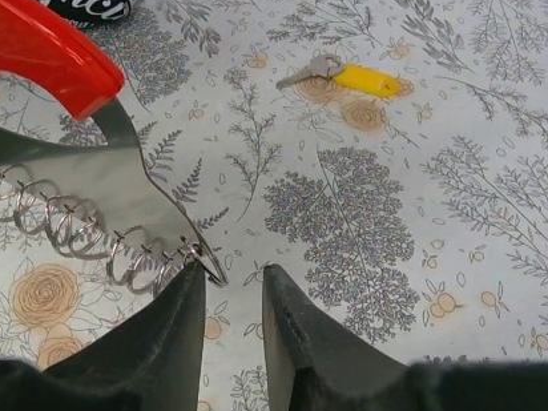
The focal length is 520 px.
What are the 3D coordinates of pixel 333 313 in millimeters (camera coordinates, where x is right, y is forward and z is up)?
(32, 290, -59)

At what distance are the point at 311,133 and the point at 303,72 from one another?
57 mm

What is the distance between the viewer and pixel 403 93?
37.8 cm

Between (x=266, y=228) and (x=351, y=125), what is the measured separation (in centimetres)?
9.9

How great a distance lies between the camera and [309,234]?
0.315 m

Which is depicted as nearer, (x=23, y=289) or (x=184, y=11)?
(x=23, y=289)

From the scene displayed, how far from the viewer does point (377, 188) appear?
33.5 centimetres

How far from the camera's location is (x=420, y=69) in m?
0.391

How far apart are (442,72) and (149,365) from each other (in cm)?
36.5

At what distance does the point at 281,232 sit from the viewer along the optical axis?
316 millimetres

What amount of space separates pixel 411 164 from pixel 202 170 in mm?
135

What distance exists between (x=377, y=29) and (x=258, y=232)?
202mm

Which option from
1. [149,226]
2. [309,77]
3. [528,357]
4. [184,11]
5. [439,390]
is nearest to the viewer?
[439,390]

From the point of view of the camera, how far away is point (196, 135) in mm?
353

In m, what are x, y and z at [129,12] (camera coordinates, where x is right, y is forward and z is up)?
(-0.118, 0.419, 0.158)

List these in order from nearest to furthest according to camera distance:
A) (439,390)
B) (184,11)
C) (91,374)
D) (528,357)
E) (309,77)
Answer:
(439,390) < (91,374) < (528,357) < (309,77) < (184,11)

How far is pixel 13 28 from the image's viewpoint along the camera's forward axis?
0.317 feet

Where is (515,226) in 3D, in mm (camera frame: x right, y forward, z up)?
(145, 323, -13)

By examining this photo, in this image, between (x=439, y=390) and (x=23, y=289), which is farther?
(x=23, y=289)

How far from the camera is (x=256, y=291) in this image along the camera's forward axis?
0.295 meters

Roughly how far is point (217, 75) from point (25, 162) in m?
0.254

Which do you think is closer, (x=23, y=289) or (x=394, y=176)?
(x=23, y=289)

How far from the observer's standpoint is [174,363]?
8.4 centimetres
